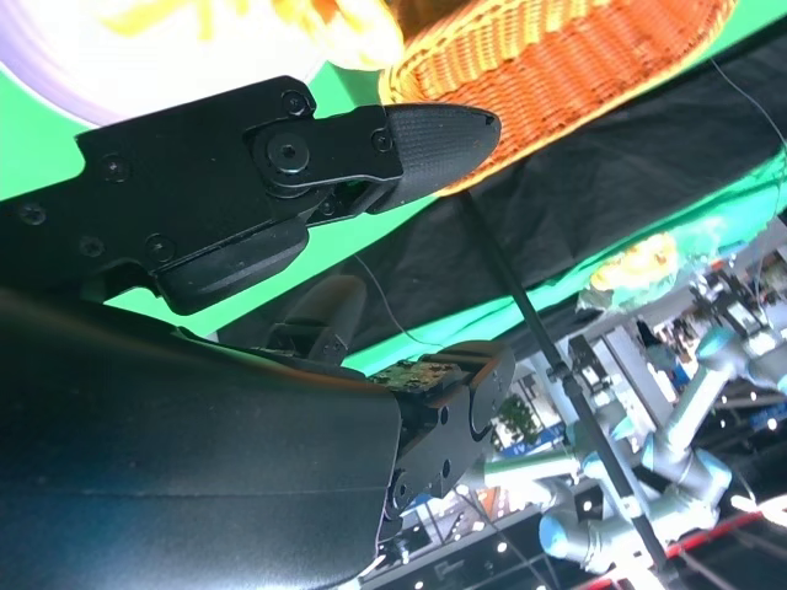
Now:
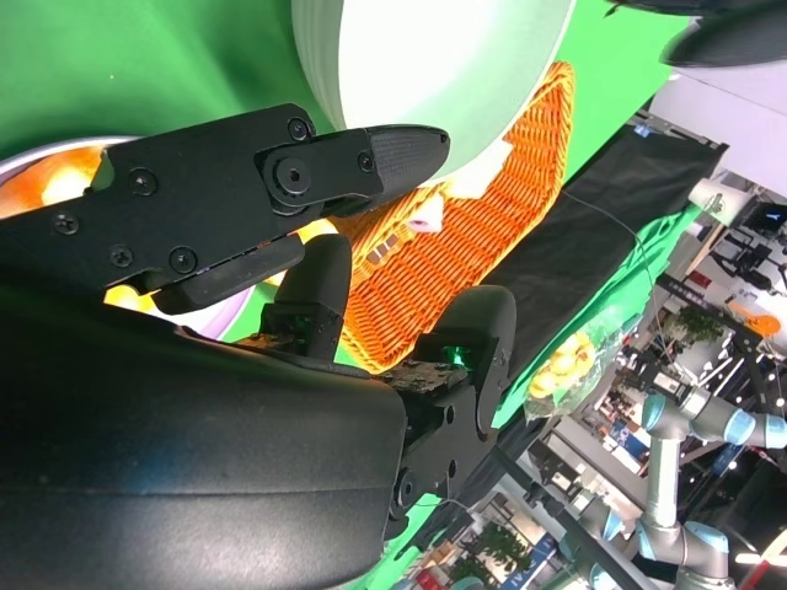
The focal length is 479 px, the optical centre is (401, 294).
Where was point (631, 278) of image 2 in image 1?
[755, 192]
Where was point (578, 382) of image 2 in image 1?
[646, 286]
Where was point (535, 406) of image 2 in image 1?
[591, 296]
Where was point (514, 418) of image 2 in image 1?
[565, 302]
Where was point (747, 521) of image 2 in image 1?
[759, 475]
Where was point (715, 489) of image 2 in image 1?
[742, 439]
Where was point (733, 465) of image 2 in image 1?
[773, 424]
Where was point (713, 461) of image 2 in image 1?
[754, 414]
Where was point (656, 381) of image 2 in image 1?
[730, 311]
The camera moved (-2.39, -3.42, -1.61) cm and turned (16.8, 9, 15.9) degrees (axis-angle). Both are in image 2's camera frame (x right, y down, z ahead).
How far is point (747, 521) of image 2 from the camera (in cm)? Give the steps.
In image 1: (759, 475)
Lens distortion: small
Without the rotation = (759, 475) rotated by (-16.8, -9, -15.9) degrees = (744, 521)
Shift in x = 744 - 747 = -3 px, too small to triangulate
Depth by eye ≈ 472.0 cm
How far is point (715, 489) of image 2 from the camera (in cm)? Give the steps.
In image 1: (742, 439)
Lens distortion: small
Without the rotation = (742, 439) rotated by (-16.8, -9, -15.9) degrees = (713, 489)
Shift in x = 713 - 715 = -2 px, too small to triangulate
Depth by eye ≈ 506.2 cm
